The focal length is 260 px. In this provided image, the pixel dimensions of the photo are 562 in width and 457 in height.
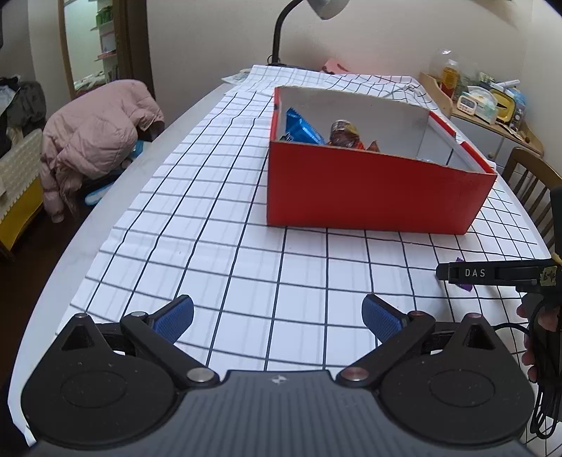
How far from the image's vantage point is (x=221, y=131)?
480mm

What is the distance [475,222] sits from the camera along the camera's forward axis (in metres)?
0.33

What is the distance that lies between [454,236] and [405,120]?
0.22 metres

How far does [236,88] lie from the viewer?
0.70 metres

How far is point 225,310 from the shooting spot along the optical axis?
0.742ft

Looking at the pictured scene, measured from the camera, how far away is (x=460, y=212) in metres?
0.27

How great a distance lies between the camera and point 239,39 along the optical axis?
89.4 centimetres

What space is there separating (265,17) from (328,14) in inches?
13.36

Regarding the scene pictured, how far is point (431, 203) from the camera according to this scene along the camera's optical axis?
26.6 cm

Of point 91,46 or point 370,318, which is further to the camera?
point 91,46

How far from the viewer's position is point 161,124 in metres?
0.97

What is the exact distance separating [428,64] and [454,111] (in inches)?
13.15

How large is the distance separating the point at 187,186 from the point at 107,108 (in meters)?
0.79

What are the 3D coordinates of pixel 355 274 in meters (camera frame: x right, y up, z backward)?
(0.079, -0.042, -0.260)

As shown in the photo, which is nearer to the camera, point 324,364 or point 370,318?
point 370,318

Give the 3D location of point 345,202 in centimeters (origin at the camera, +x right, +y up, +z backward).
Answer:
(7.1, 3.3, -27.2)

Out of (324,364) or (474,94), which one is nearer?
(324,364)

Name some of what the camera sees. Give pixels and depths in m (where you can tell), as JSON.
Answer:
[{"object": "brown wrapped cake", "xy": [344, 133], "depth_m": 0.283}, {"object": "red cardboard box", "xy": [369, 193], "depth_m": 0.261}, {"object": "desk lamp", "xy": [276, 37], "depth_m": 0.760}, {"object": "blue packet", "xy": [301, 128], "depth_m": 0.264}, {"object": "purple candy", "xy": [465, 287]}, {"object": "pink jacket", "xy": [94, 133], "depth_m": 0.709}]
